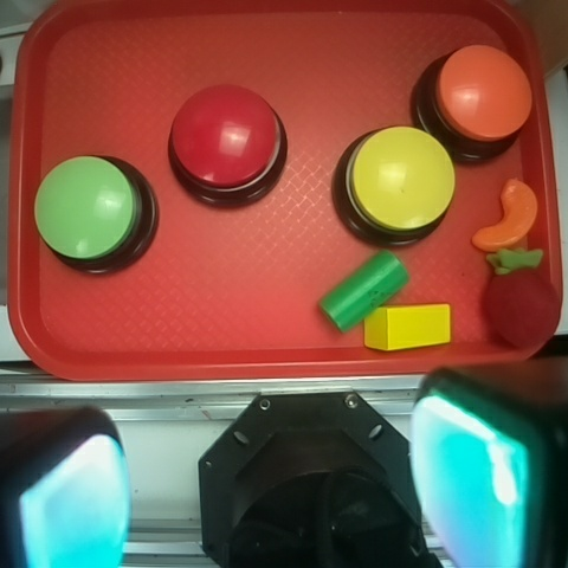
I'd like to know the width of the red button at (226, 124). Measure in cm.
about 7.1 centimeters
